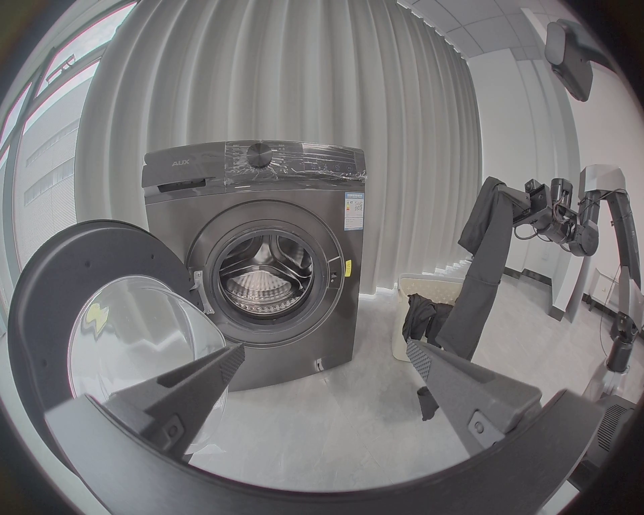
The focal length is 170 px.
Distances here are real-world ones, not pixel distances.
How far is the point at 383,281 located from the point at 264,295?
941 millimetres

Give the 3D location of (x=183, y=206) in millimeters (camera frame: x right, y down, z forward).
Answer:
(-317, -117, 328)

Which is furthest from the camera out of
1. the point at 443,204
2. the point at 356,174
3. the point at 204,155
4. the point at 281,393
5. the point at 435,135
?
the point at 443,204

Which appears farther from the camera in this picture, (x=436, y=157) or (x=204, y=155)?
(x=436, y=157)

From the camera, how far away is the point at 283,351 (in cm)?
55.3

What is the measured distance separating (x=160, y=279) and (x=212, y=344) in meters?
0.165

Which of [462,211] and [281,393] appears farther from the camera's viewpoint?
[462,211]

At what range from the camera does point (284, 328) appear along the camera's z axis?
53.4 cm

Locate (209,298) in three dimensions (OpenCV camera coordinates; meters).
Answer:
(-0.305, 0.111, 0.421)

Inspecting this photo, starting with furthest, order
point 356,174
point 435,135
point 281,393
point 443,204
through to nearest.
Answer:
point 443,204, point 435,135, point 281,393, point 356,174

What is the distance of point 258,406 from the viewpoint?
1.637ft

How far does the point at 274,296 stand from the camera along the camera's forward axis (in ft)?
2.234

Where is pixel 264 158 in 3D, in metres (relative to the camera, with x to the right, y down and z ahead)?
(-0.128, -0.223, 0.349)

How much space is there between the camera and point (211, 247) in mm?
390

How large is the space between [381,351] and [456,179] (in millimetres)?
1673

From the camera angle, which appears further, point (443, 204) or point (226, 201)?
point (443, 204)

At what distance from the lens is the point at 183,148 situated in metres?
0.288

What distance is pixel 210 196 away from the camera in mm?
345

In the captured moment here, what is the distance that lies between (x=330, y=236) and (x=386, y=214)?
81.6 centimetres

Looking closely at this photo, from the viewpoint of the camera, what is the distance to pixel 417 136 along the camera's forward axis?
1013 millimetres

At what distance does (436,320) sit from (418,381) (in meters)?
0.302

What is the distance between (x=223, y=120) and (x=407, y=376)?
1.397 metres

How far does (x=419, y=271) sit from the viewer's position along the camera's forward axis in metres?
1.436
